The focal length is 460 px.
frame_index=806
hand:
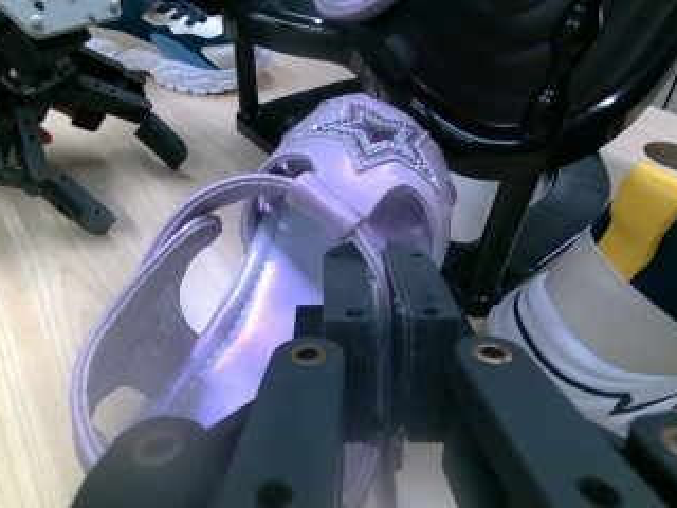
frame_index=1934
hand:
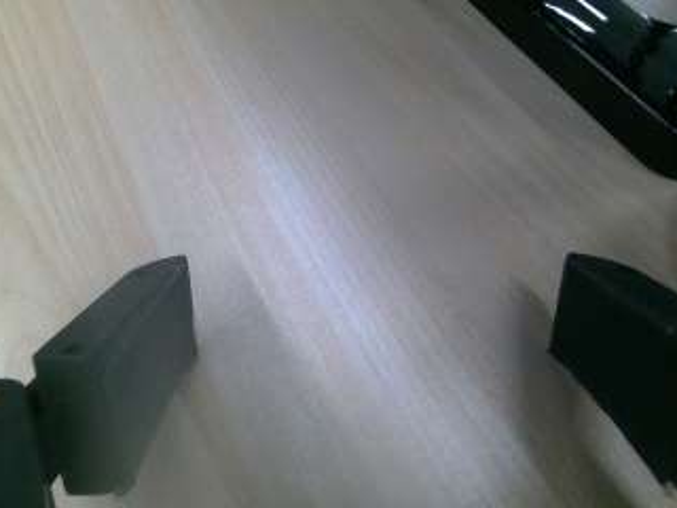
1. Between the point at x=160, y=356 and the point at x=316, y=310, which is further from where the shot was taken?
the point at x=316, y=310
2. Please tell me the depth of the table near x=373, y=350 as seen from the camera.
roughly 102 mm
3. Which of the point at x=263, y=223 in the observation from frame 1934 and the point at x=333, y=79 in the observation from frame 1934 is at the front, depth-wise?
the point at x=263, y=223 in the observation from frame 1934
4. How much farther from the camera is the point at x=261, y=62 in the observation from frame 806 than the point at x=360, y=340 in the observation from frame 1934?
362 mm
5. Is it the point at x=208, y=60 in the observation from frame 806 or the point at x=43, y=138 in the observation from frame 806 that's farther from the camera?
the point at x=208, y=60 in the observation from frame 806
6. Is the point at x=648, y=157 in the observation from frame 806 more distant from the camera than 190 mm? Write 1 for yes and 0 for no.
1
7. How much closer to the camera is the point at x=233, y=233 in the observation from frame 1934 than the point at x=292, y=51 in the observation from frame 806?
164 mm
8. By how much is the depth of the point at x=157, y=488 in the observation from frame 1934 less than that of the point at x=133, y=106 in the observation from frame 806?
232 mm
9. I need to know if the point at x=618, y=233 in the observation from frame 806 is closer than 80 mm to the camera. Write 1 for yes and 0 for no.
0
